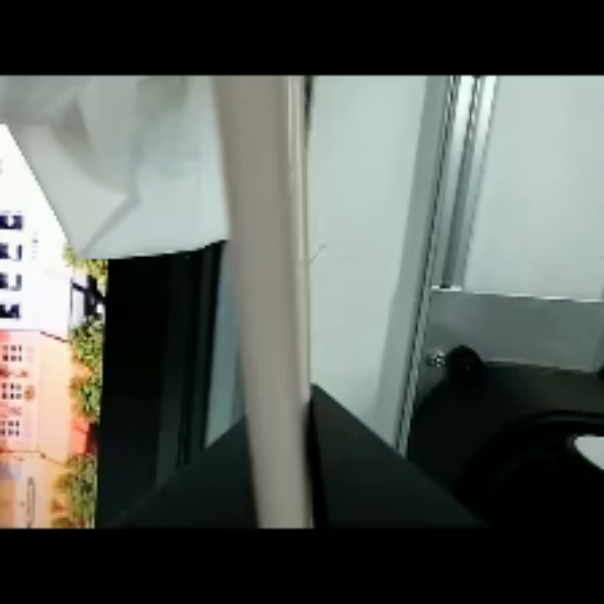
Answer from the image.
**Depth of pixel (103, 333) from the viewer? Roughly is fine.**
around 35 cm

**Give an estimate of the distance between pixel (125, 125) and pixel (222, 319). Roughly is fine.**
around 11 cm

**What distance is there between pixel (532, 281) and pixel (484, 257)? Roughly is fine.**
around 3 cm

